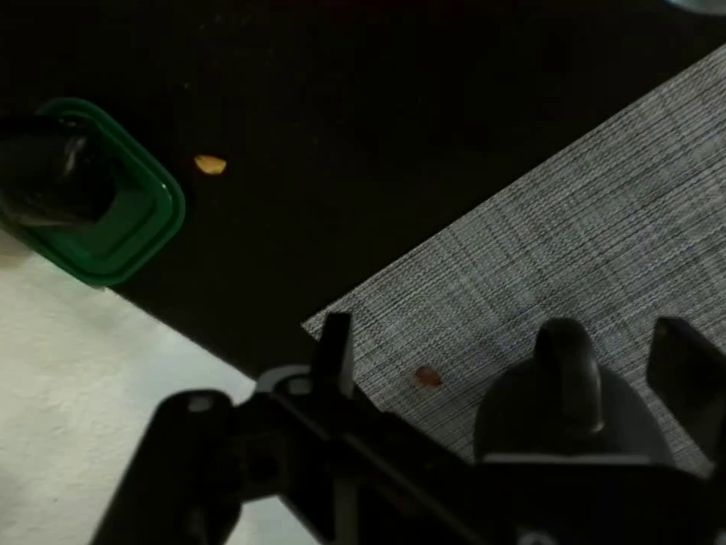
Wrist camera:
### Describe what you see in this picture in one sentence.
Seen from above, a dark surface holds a green plastic container with a dark object in it, a woven grey mat and a couple of small brownish pieces, with black gripper parts along the bottom and a pale area at the lower left.

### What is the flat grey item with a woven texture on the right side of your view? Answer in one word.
Placemat

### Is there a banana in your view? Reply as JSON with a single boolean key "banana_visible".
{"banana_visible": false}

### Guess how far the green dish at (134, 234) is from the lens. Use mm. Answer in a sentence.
The image puts the green dish at (134, 234) at a depth of 327 mm.

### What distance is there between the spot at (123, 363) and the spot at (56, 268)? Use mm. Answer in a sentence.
The 3D distance between the spot at (123, 363) and the spot at (56, 268) comes to 69 mm.

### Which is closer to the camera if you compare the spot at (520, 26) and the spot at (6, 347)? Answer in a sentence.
Between the spot at (520, 26) and the spot at (6, 347), the one closer to the camera is the spot at (520, 26).

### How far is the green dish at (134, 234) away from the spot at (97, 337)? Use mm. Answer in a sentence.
Between the green dish at (134, 234) and the spot at (97, 337), the distance is 74 mm.

